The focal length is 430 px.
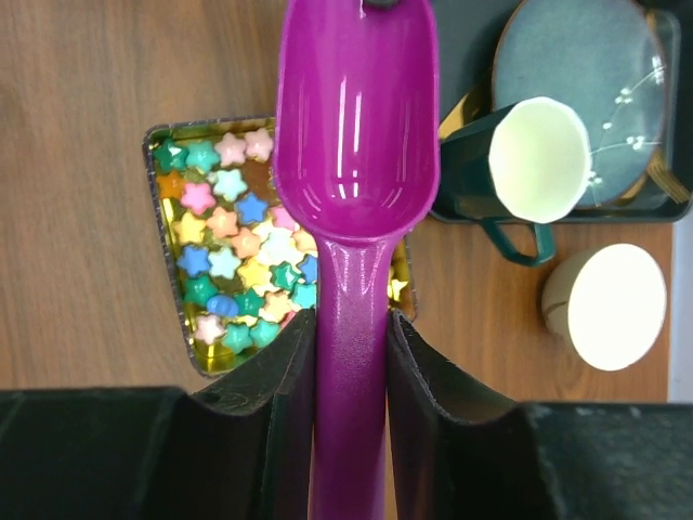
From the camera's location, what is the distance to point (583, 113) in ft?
1.382

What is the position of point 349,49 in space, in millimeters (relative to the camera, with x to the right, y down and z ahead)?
(-2, -84, 164)

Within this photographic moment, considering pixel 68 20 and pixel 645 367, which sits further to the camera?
pixel 645 367

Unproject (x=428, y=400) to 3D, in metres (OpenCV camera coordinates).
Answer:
(0.012, 0.022, 0.072)

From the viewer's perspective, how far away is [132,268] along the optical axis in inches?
12.47

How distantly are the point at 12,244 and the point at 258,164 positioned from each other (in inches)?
7.03

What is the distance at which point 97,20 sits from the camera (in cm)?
29.5

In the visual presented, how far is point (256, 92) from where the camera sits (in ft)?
1.091

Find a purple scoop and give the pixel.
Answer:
(355, 130)

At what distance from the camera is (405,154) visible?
0.519 ft

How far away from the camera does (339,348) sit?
0.419ft

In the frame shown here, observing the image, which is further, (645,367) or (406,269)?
(645,367)

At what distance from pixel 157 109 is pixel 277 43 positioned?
106 millimetres

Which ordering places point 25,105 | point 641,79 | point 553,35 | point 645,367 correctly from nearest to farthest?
point 25,105 < point 553,35 < point 641,79 < point 645,367

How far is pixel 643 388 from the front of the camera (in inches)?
19.58

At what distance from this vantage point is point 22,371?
30.1 centimetres

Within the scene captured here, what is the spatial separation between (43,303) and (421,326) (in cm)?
30.2

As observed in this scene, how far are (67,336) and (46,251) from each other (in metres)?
0.063
